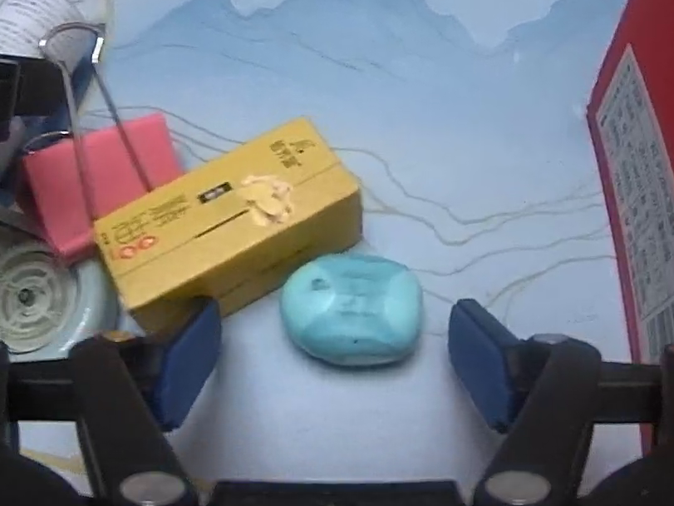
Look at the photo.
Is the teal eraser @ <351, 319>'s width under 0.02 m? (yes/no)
No.

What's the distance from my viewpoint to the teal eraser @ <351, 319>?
159 mm, roughly.

